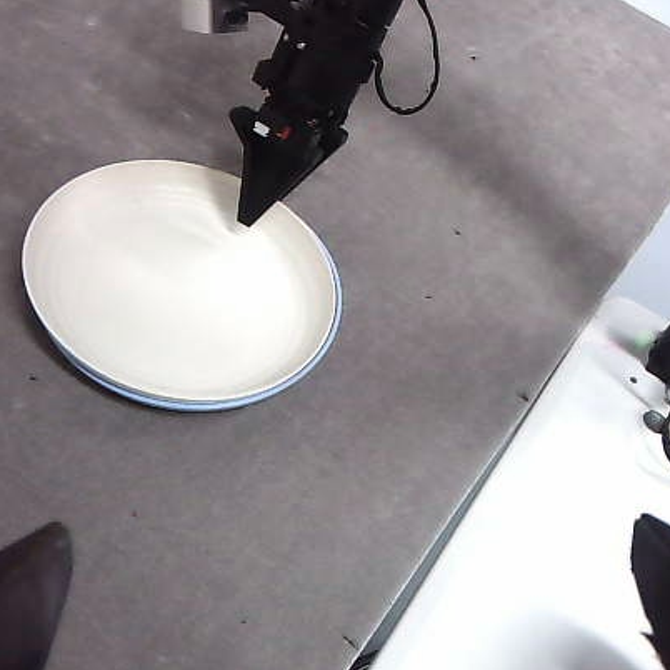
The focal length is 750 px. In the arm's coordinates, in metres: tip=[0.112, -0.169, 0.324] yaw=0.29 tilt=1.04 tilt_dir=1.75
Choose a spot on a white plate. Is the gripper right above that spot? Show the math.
White plate: pixel (184, 307)
Going straight down, the gripper lands: below the picture
Offset right in the picture ≈ -0.065 m
Offset up in the picture ≈ 0.299 m
Picture right, in the arm's axes = (cos(yaw), sin(yaw)) = (cos(0.29), sin(0.29)) = (0.958, 0.286)
Picture up, in the arm's axes = (-sin(yaw), cos(yaw)) = (-0.286, 0.958)
Move = offset right × picture right + offset up × picture up = -0.065 × (0.958, 0.286) + 0.299 × (-0.286, 0.958) = (-0.148, 0.268) m
Target = tip + move = (0.112, -0.169) + (-0.148, 0.268) = (-0.036, 0.099) m
Distance to move = √((-0.148)² + 0.268²) = 0.306 m
Lined up (within 0.02 m)? 0.306 ≥ 0.02, so no
